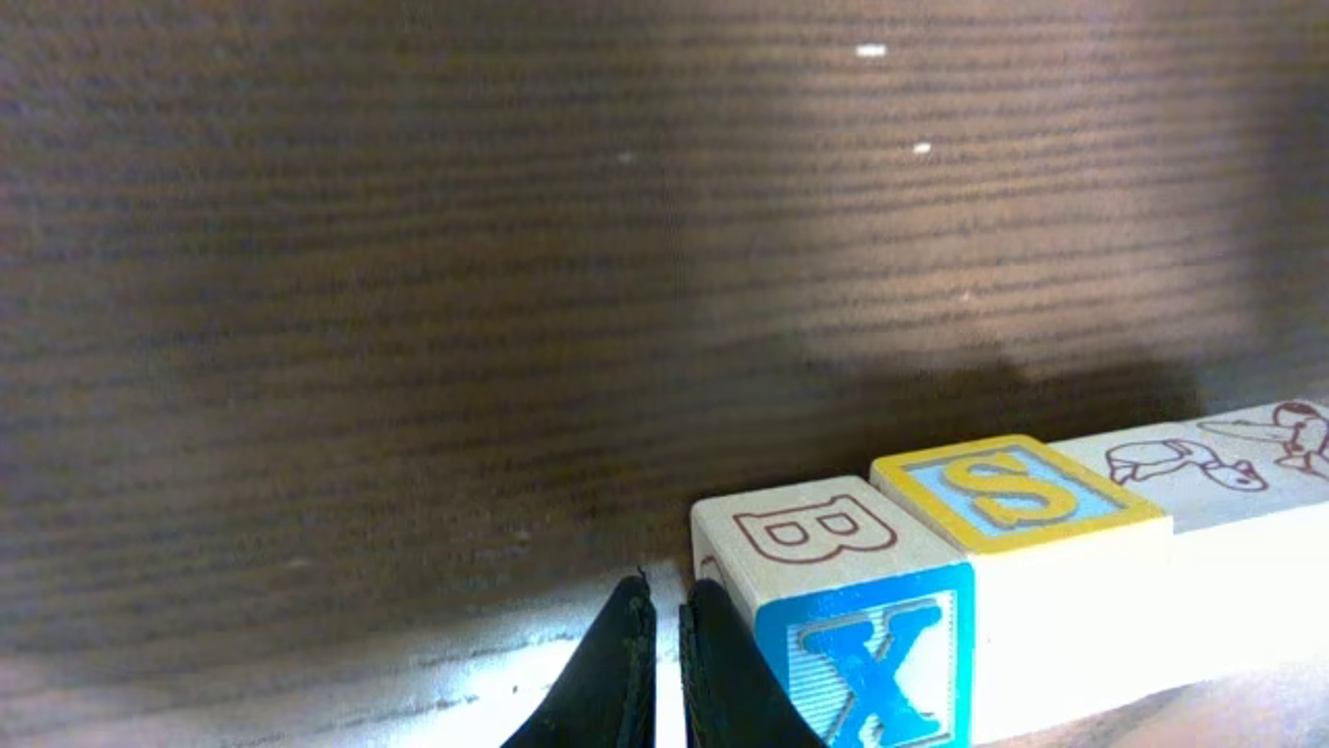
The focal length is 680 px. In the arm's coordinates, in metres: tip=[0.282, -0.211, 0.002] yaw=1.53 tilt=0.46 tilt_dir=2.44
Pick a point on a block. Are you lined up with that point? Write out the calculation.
Block: pixel (846, 582)
Where the gripper would land: (639, 577)
Gap right in the picture ≈ 0.019 m
Gap up in the picture ≈ 0.009 m
Picture right, in the arm's axes = (cos(yaw), sin(yaw)) = (cos(1.53), sin(1.53)) = (0.041, 0.999)
Picture up, in the arm's axes = (-sin(yaw), cos(yaw)) = (-0.999, 0.041)
Move = gap right * picture right + gap up * picture up = 0.019 * (0.041, 0.999) + 0.009 * (-0.999, 0.041) = (-0.008, 0.019) m
New position = tip + move = (0.282, -0.211) + (-0.008, 0.019) = (0.274, -0.192) m
Length of the move = sqrt((-0.008)^2 + 0.019^2) = 0.021 m
Lined up (within 0.02 m)? 0.021 >= 0.02, so no
